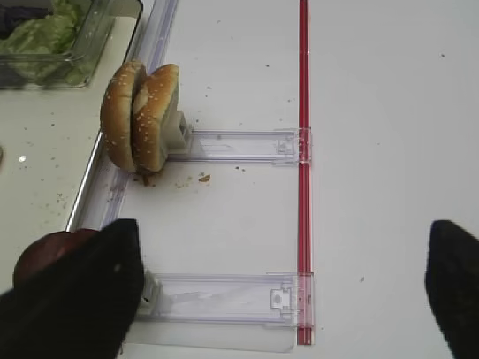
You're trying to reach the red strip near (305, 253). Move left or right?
right
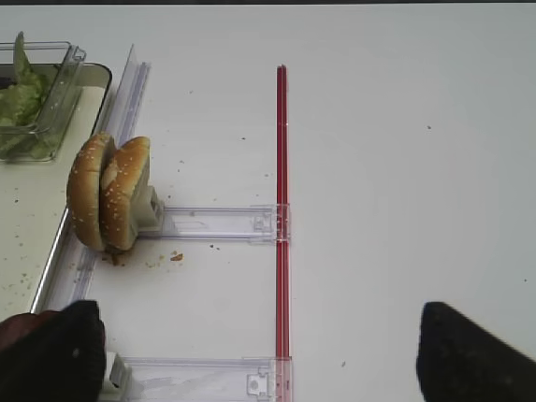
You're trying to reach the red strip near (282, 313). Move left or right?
right
